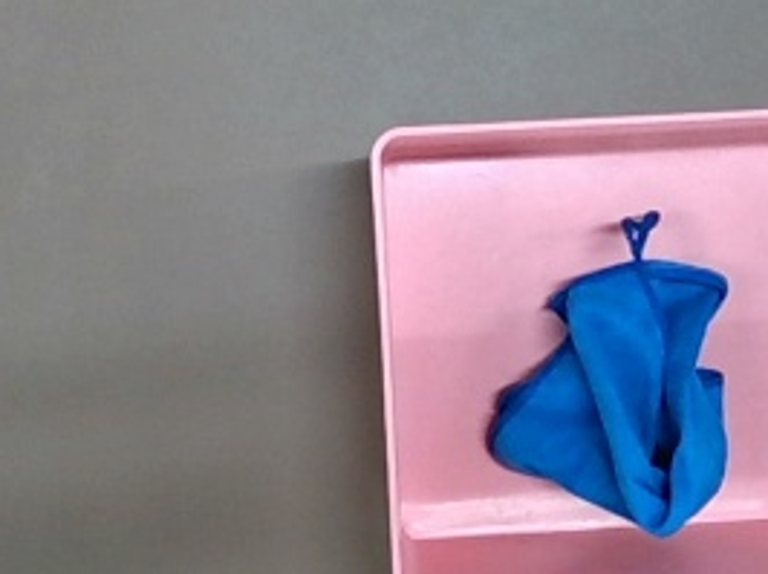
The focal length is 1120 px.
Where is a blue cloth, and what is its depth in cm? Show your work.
Pixel: (619, 416)
Opposite edges: (582, 497), (695, 269)
Size in the image = √((695 − 582)² + (497 − 269)²) = 254 px
Real size ≈ 13.6 cm
Distance from the camera = focal length × real size ÷ size in the image = 1120 × 13.6 ÷ 254 = 60.0 cm
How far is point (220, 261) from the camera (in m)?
0.621
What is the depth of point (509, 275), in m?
0.620
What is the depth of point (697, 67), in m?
0.607
